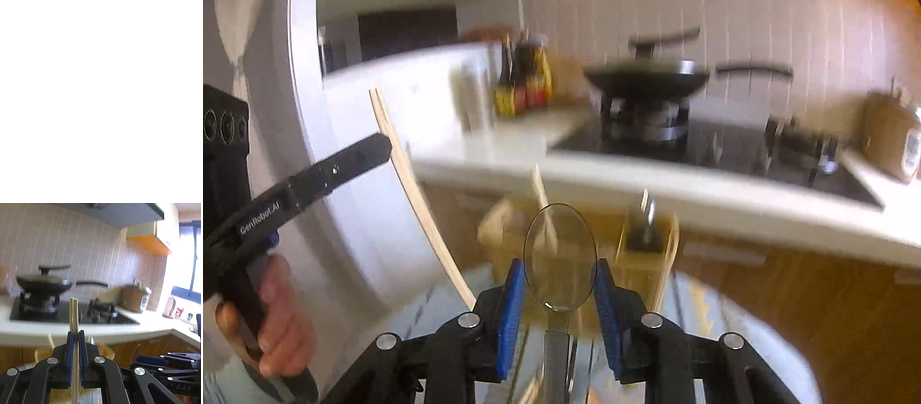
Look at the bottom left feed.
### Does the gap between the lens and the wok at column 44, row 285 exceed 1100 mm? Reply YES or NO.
NO

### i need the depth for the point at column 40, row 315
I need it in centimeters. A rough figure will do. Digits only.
52

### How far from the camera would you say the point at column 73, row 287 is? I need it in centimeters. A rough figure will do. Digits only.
101

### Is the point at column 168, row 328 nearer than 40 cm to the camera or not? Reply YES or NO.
NO

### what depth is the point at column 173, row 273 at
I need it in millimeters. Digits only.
1470

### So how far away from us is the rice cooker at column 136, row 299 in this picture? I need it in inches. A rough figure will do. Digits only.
44

